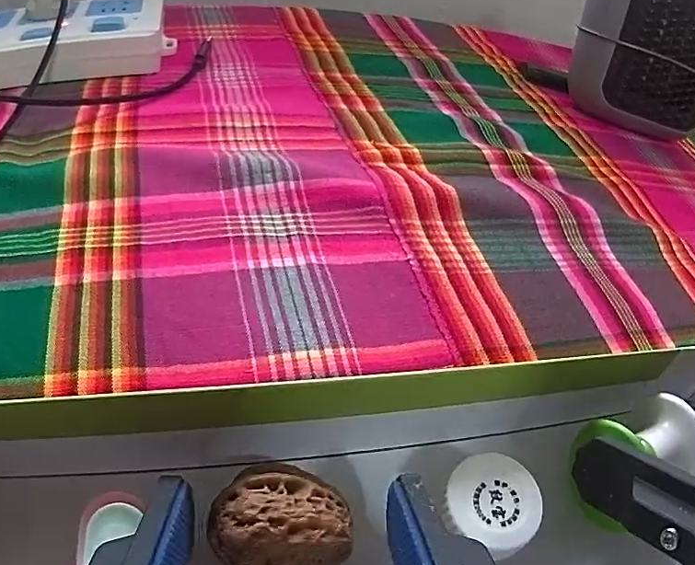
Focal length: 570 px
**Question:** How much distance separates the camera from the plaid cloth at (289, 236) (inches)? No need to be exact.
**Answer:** about 8in

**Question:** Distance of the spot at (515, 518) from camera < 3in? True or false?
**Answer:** false

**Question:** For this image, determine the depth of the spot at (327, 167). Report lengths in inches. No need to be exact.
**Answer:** about 9in

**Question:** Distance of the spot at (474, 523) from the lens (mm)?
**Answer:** about 121mm

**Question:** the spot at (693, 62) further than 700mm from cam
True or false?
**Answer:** false

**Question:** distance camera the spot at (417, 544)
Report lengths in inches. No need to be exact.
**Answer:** about 4in

